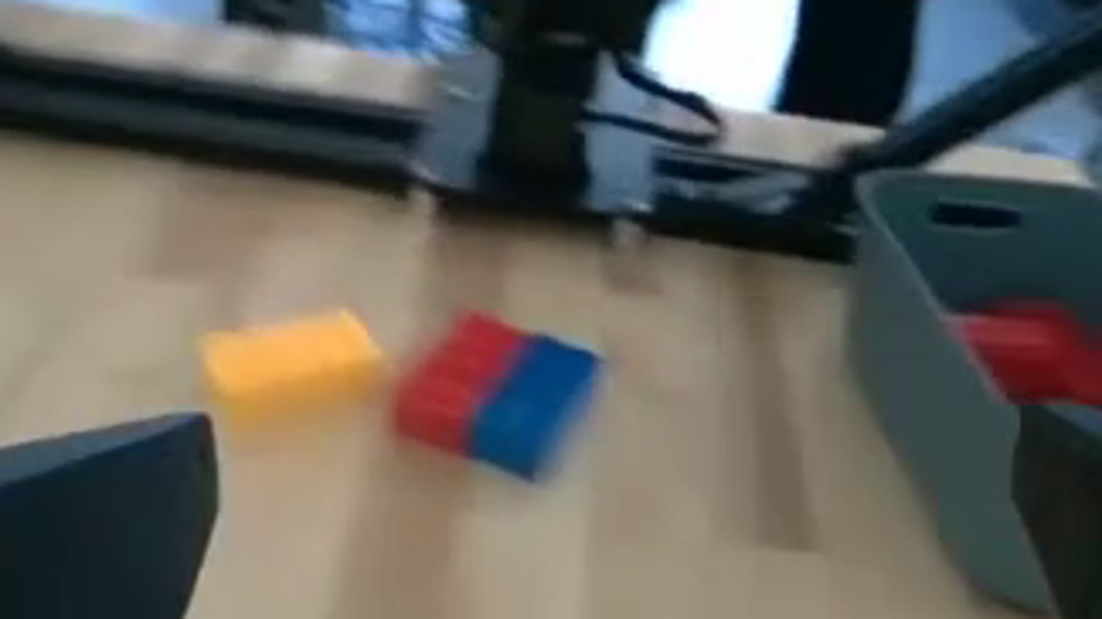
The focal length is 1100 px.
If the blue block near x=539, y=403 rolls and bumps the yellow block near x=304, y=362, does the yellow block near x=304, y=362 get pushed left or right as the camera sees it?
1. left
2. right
1
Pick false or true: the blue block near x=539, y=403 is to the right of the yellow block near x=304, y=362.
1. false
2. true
2
